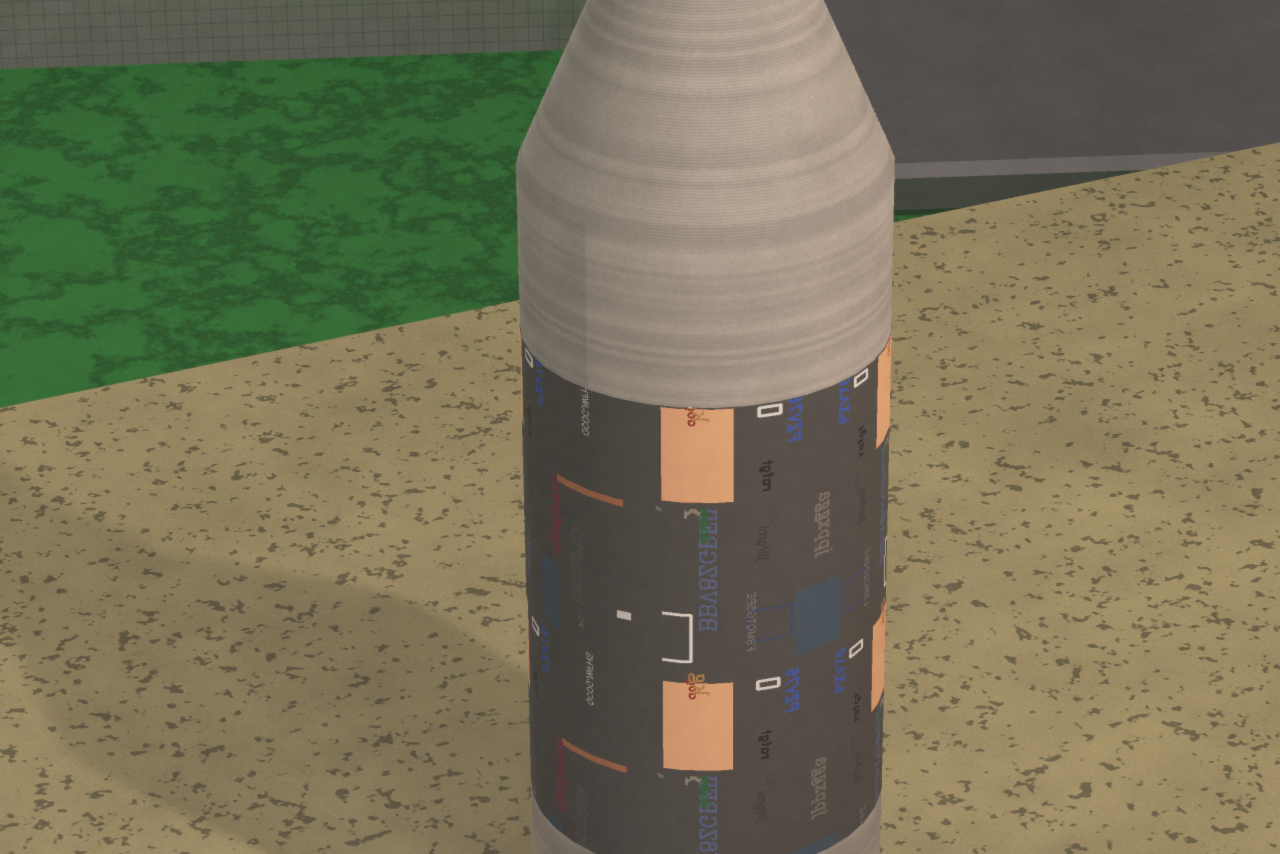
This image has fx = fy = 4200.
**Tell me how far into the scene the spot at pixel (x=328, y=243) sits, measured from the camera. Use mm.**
3184 millimetres.

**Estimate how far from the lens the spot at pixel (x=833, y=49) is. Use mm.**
823 millimetres.

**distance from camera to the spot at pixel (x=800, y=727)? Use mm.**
867 millimetres.

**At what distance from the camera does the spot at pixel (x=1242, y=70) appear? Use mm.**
2296 millimetres.

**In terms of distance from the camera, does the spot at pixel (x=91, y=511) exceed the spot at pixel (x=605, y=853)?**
Yes.

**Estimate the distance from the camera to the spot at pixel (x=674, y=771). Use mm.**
866 millimetres.

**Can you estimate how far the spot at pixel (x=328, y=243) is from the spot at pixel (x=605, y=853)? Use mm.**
2324 millimetres.

